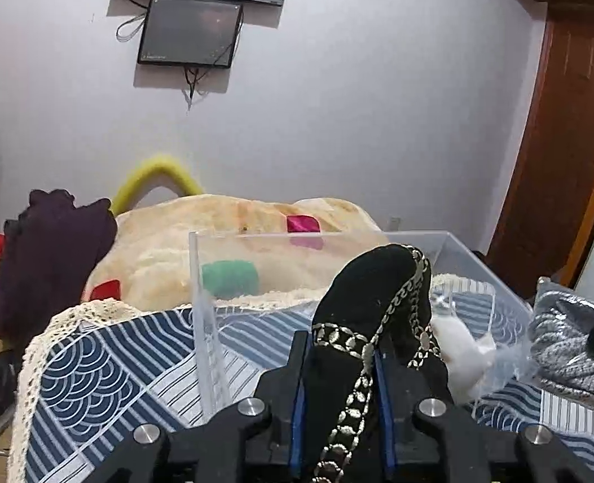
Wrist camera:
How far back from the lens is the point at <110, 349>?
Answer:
~0.8 feet
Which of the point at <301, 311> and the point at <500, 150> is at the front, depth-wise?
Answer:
the point at <301, 311>
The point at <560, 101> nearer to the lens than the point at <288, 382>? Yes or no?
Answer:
no
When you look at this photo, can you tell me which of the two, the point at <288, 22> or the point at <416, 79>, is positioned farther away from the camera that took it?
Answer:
the point at <416, 79>
